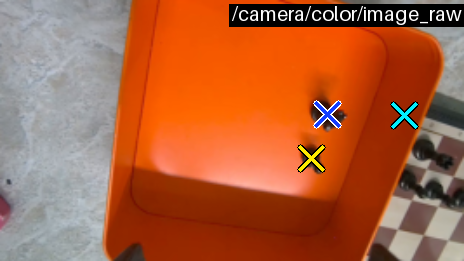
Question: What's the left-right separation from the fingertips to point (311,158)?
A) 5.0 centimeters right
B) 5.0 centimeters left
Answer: A

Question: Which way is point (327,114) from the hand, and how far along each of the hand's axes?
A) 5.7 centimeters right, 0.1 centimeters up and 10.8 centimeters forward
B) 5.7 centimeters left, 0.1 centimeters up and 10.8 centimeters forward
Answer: A

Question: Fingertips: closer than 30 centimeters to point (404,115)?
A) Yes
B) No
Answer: A

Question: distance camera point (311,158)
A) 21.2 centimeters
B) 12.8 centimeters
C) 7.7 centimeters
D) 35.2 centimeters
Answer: A

